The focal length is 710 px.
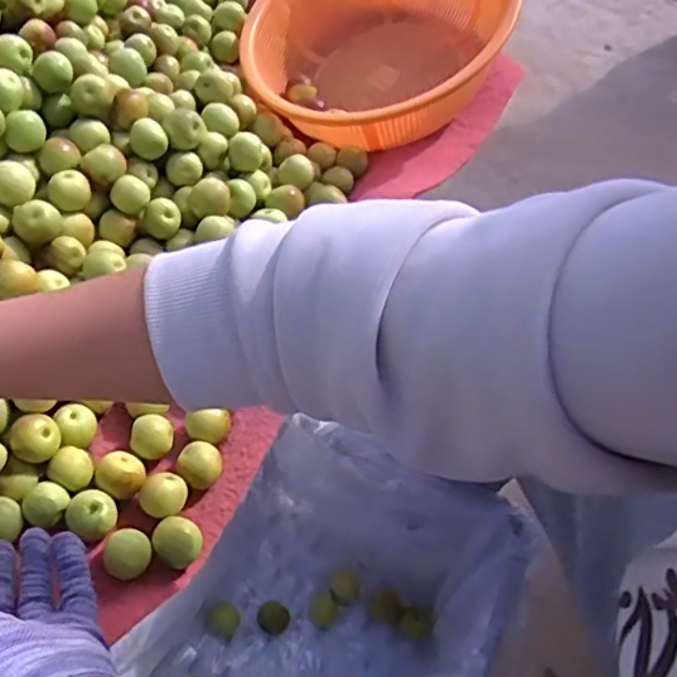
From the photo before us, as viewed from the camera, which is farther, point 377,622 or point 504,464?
point 377,622

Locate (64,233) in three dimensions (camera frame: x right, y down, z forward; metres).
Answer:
(-0.217, -0.083, 0.531)

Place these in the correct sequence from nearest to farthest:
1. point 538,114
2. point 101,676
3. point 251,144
point 101,676
point 251,144
point 538,114

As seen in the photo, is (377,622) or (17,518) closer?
(17,518)

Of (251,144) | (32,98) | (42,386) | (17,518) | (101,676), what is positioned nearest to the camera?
(101,676)

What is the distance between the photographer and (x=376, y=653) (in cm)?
75.5

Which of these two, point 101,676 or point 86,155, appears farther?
point 86,155

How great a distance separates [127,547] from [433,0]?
2.128ft

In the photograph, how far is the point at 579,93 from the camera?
5.280 feet

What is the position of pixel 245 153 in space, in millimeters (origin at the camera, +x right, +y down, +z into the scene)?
(-85, -164, 621)

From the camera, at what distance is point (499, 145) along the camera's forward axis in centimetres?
145.0

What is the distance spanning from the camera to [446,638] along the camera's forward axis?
65.8 cm

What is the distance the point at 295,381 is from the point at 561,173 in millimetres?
1302

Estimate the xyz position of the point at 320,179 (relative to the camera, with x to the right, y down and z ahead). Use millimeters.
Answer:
(-20, -148, 668)

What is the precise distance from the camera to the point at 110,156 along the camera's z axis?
553 mm

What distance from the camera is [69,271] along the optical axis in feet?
1.722

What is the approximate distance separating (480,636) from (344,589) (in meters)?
0.199

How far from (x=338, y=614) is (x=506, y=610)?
0.215 meters

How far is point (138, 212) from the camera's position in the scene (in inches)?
22.40

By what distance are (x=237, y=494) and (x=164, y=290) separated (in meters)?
0.214

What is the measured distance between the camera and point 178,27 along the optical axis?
70.7cm

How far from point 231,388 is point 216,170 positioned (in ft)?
1.072

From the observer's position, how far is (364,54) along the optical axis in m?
0.777
